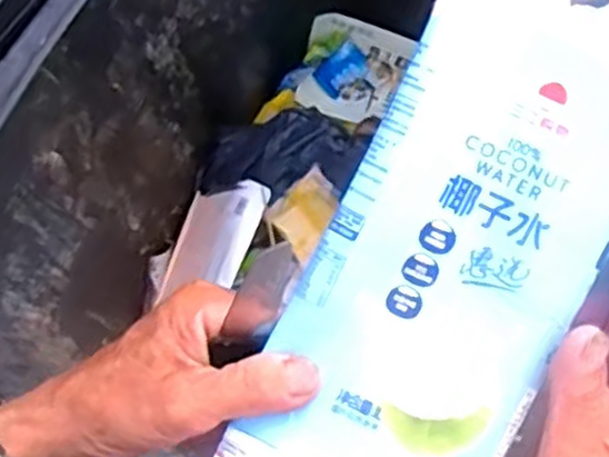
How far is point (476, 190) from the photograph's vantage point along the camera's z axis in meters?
0.357

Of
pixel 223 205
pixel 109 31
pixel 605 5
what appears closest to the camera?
pixel 605 5

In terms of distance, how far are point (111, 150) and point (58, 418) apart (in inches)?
15.09

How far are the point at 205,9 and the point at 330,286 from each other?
44.1cm

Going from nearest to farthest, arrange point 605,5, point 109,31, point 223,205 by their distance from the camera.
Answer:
1. point 605,5
2. point 109,31
3. point 223,205

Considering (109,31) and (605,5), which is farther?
(109,31)

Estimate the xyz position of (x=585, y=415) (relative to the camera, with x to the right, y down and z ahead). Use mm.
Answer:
(118, 78, 346)

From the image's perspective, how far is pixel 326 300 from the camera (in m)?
0.366

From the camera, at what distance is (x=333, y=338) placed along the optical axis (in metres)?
0.370

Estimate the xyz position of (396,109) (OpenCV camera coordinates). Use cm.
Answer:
(3.9, -5.1, 35.0)

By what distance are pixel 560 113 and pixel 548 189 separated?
33 millimetres

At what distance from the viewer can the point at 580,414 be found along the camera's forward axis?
1.136 ft

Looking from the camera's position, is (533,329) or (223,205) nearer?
(533,329)

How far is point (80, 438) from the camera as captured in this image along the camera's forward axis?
368 mm

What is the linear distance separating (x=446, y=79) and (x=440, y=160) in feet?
0.114

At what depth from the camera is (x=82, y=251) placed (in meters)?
0.737

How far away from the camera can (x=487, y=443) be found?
14.44 inches

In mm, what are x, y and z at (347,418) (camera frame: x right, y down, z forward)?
(19, 85, 374)

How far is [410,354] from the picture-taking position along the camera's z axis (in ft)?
1.215

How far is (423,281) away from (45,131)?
0.345m

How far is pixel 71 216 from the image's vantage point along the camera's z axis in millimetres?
692

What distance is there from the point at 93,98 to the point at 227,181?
309mm

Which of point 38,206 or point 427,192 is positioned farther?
point 38,206
